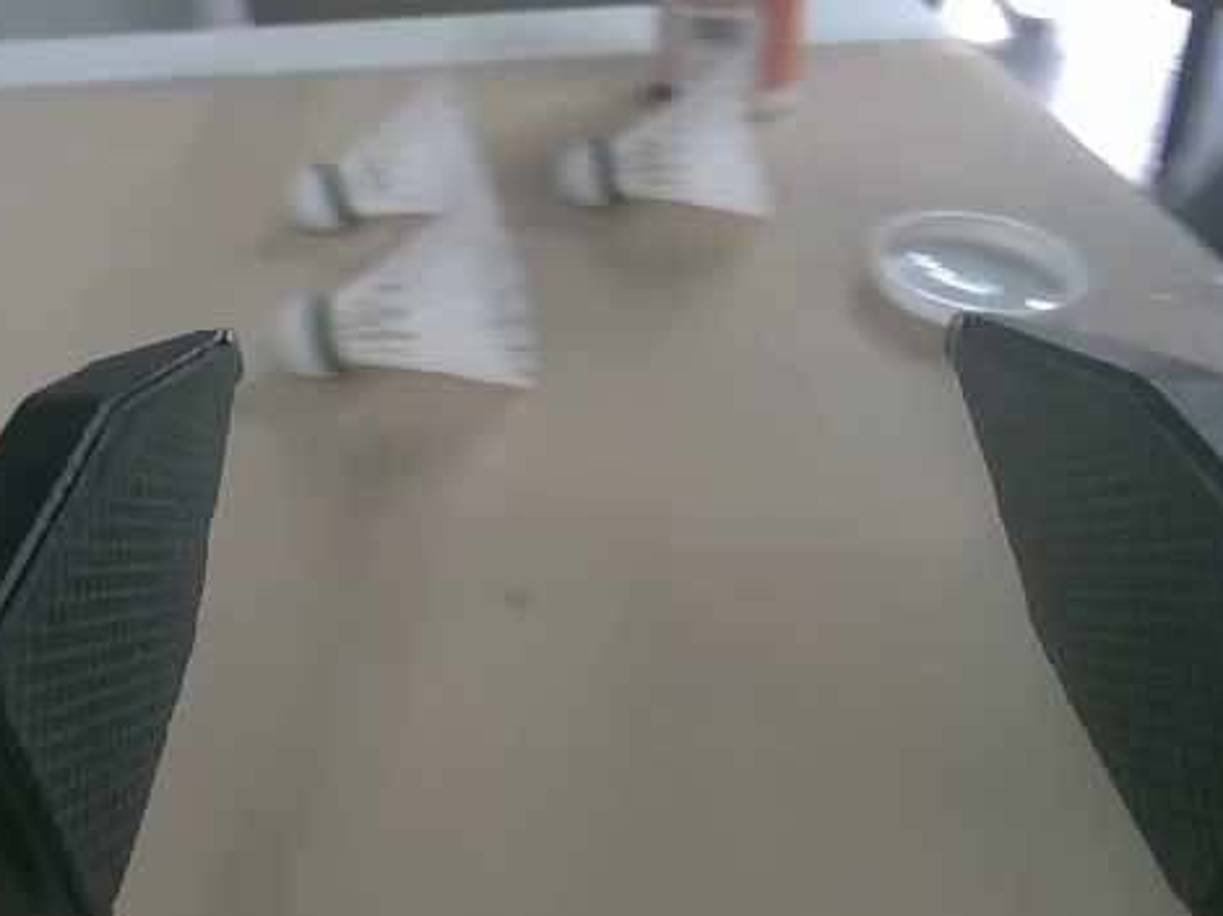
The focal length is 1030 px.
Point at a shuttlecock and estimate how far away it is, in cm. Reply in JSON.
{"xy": [415, 167], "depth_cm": 39.5}
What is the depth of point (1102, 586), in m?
0.076
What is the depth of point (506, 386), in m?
0.324
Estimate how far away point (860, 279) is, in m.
0.364
